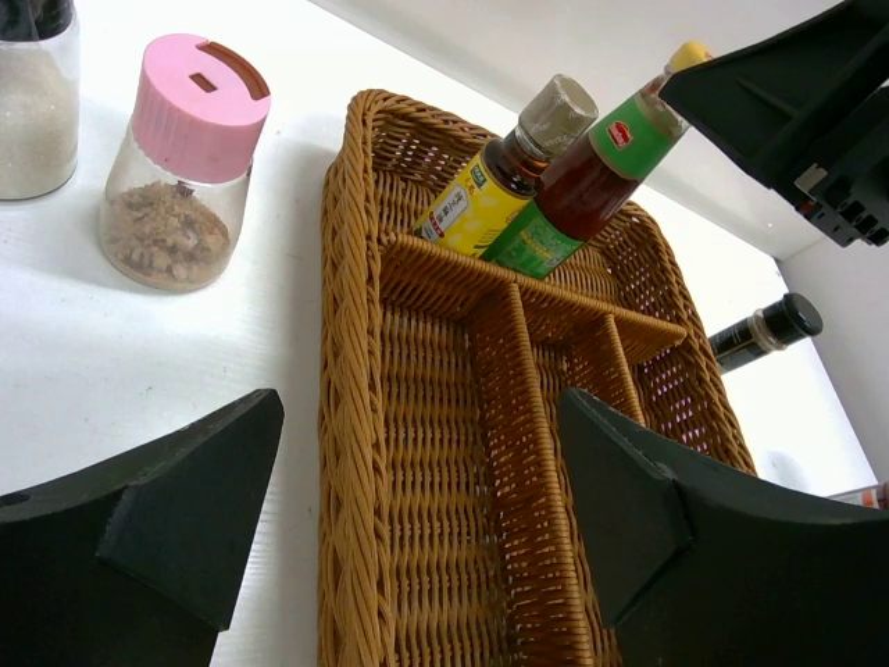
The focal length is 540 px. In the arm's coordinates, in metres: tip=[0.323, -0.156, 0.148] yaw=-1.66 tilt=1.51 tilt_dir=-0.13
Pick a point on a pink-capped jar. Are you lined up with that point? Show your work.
Pink-capped jar: at (188, 154)
Spot straight below the gripper: (263, 524)
Gap right in the image ≈ -0.079 m
Gap up in the image ≈ 0.103 m
Image right, in the arm's axes = (cos(yaw), sin(yaw)) = (cos(-1.66), sin(-1.66)) = (-0.089, -0.996)
Image up, in the arm's axes = (-sin(yaw), cos(yaw)) = (0.996, -0.089)
Move = gap right × image right + gap up × image up = -0.079 × (-0.089, -0.996) + 0.103 × (0.996, -0.089) = (0.110, 0.070) m
Target = tip + move = (0.323, -0.156) + (0.110, 0.070) = (0.433, -0.086) m
Distance to move = √(0.110² + 0.070²) = 0.130 m
Lined up (within 0.02 m)? 0.130 ≥ 0.02, so no
